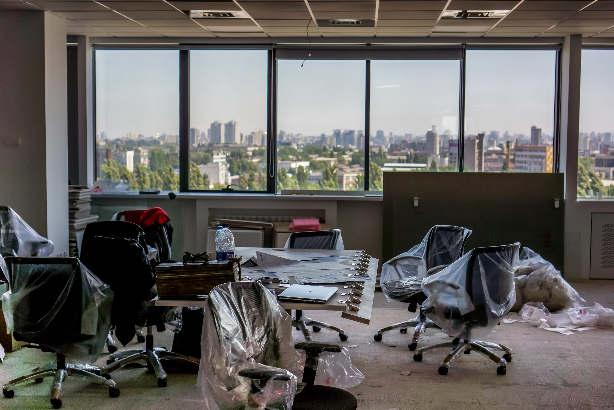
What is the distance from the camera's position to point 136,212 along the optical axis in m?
4.98

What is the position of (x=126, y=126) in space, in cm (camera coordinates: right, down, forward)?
(-229, -100, 693)

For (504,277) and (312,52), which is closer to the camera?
(504,277)

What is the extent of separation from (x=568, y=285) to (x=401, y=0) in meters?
3.13

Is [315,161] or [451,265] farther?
[315,161]

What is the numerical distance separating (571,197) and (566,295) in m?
1.64

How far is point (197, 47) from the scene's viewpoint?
21.8 ft

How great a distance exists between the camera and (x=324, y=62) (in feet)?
21.9

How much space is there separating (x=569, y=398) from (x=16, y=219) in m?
4.60

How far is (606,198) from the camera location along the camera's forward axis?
663cm

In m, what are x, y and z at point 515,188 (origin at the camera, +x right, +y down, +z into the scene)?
(2.33, -0.19, 6.12)

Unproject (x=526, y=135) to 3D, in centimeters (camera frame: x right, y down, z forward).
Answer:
(266, -85, 663)

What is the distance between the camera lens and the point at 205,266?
9.86 feet

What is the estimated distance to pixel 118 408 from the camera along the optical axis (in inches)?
127

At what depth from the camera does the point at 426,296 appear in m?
4.08

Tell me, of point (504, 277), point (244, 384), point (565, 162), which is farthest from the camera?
point (565, 162)

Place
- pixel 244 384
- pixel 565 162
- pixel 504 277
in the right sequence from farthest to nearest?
pixel 565 162 → pixel 504 277 → pixel 244 384

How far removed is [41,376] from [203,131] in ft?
12.9

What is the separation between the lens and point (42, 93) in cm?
537

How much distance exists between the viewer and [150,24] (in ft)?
19.3

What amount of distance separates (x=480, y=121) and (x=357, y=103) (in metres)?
1.50

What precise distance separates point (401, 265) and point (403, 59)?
118 inches
